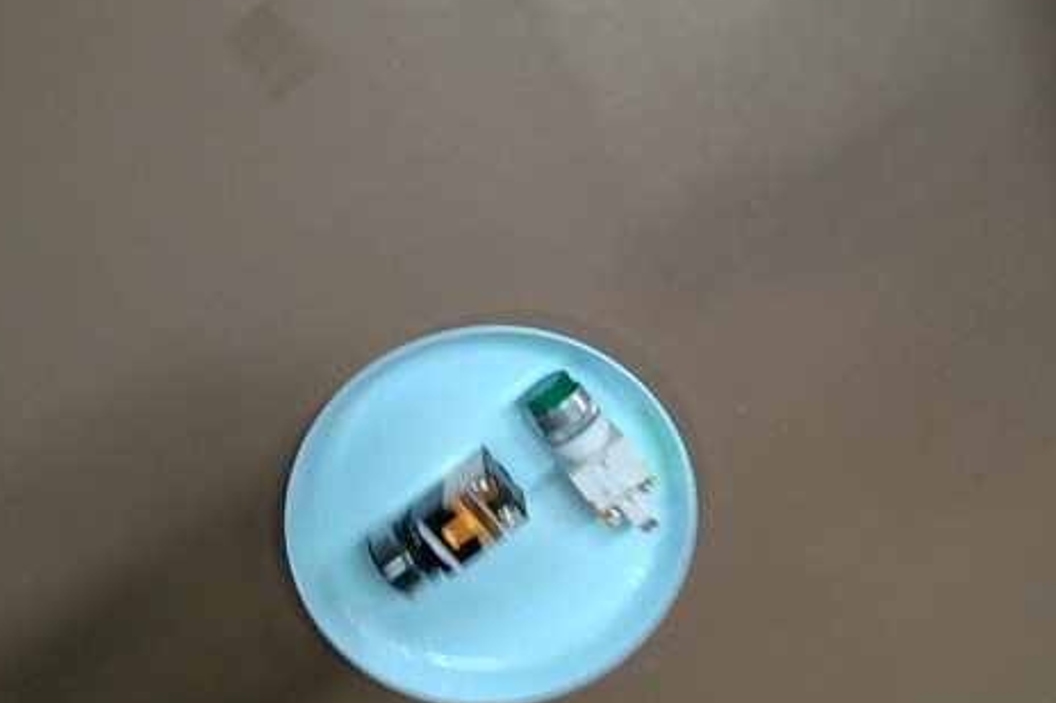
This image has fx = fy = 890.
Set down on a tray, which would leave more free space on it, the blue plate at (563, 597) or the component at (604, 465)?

The component.

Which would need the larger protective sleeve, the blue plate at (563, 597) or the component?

The blue plate.

